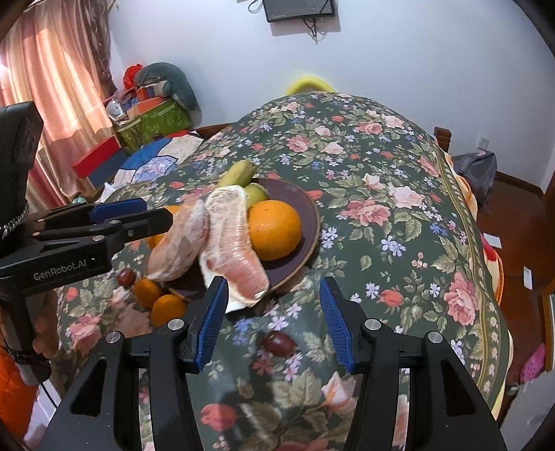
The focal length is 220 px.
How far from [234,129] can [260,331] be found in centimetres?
57.0

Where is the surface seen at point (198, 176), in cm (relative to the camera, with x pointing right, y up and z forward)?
(-15.4, 9.7, 40.6)

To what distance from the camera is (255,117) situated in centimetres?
56.0

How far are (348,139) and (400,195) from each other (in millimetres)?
181

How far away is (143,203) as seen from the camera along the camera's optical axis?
0.180m

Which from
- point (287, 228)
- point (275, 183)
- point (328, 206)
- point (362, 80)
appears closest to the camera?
point (287, 228)

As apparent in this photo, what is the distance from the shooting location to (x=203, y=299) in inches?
3.56

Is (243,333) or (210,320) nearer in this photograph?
(210,320)

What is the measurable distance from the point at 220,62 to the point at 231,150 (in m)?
1.261

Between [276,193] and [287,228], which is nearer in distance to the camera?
[287,228]

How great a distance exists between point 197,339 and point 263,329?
0.112m

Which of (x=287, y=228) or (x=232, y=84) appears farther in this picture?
(x=232, y=84)

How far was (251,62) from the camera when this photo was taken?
1.139 m

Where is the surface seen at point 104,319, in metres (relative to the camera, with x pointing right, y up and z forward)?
(-0.201, -0.109, 0.180)

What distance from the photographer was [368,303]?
17.7cm

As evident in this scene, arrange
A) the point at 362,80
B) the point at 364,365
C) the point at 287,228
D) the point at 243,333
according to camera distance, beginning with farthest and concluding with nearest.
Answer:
the point at 362,80 → the point at 287,228 → the point at 243,333 → the point at 364,365

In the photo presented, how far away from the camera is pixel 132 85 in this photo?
1.293 m

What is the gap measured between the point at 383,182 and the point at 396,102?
116.8 cm

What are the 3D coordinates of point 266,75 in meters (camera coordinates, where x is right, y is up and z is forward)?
(-0.065, 0.972, 1.190)

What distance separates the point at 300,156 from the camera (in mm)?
378

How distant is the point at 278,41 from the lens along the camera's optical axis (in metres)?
0.992

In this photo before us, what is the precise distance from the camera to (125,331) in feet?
0.561

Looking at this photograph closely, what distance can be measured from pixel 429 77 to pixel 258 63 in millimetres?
1063
